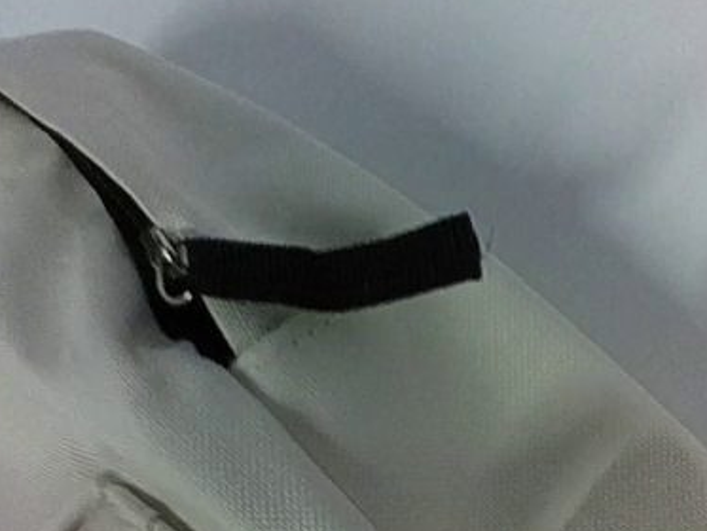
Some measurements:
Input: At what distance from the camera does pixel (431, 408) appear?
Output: Roughly 134 millimetres
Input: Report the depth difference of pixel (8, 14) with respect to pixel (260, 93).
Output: Roughly 137 millimetres
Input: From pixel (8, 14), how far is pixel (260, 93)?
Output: Roughly 257 millimetres
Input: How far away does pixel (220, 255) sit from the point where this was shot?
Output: Roughly 130 millimetres
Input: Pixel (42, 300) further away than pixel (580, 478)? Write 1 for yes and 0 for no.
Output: 1
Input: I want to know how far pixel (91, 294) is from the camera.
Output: Roughly 147 millimetres
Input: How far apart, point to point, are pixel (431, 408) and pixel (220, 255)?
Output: Roughly 54 millimetres
